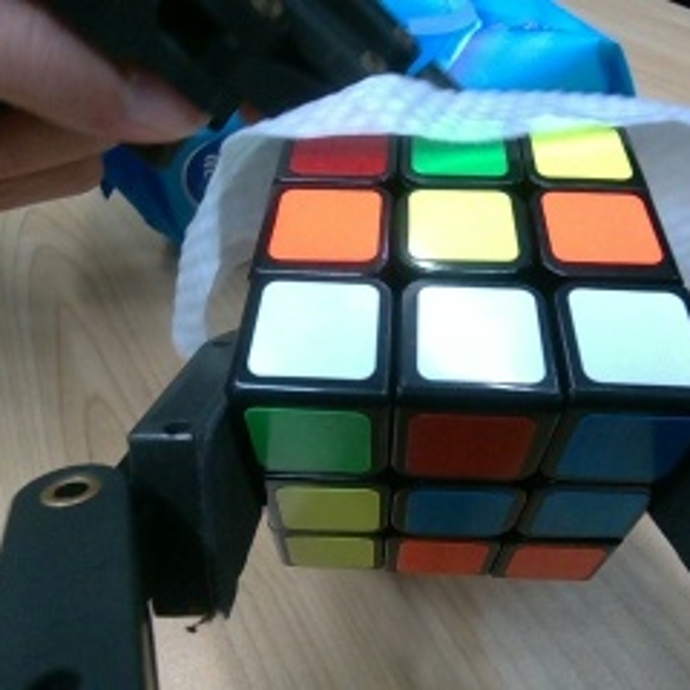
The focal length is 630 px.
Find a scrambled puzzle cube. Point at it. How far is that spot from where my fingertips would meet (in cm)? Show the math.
Where the fingertips would meet: at (436, 381), depth ≈ 11.2 cm
Scrambled puzzle cube: at (478, 389), depth ≈ 7.0 cm
Ahead = object depth - fingertip depth = 7.0 - 11.2 = -4.2 cm
Right of the fingertips ≈ 0.1 cm
Down from the fingertips ≈ -0.1 cm
Distance = √(ahead² + right² + down²) = √((-4.2)² + 0.1² + (-0.1)²) = 4.2 cm
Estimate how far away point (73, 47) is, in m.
0.104
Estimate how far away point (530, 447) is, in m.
0.076
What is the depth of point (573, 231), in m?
0.082
